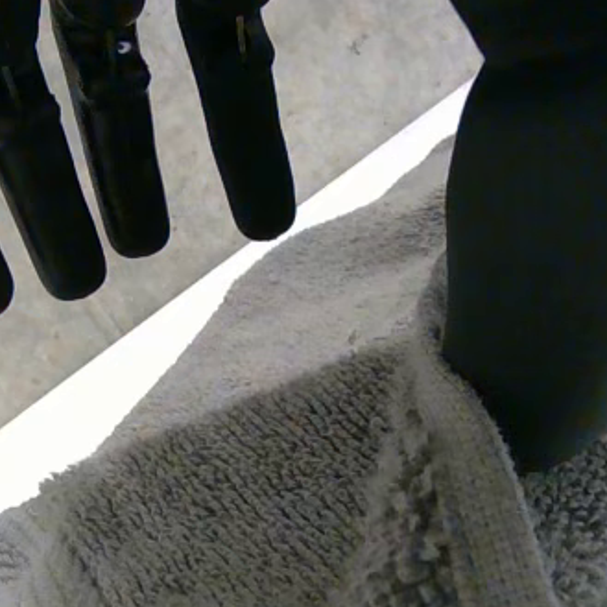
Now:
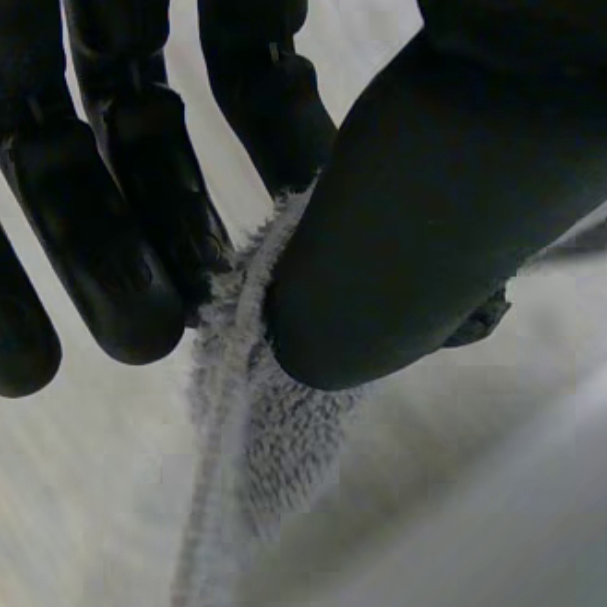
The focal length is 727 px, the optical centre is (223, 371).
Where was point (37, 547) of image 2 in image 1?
out of view
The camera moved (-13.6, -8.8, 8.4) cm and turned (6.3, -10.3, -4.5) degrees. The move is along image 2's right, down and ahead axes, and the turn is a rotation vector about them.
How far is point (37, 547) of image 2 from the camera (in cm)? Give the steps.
Match in image 1: out of view, so can't triangulate
Estimated depth ≈ 54.3 cm
